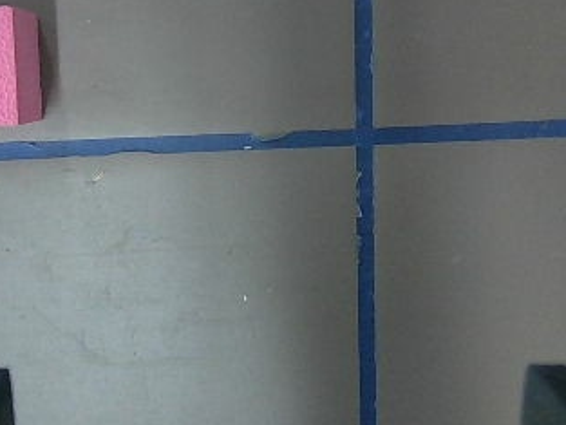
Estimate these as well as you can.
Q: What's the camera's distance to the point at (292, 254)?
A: 19.3 inches
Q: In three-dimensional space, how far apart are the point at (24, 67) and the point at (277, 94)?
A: 5.5 inches
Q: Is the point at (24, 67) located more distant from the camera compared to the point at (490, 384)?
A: no
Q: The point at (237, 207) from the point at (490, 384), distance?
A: 7.2 inches
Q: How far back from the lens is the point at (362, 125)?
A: 18.9 inches
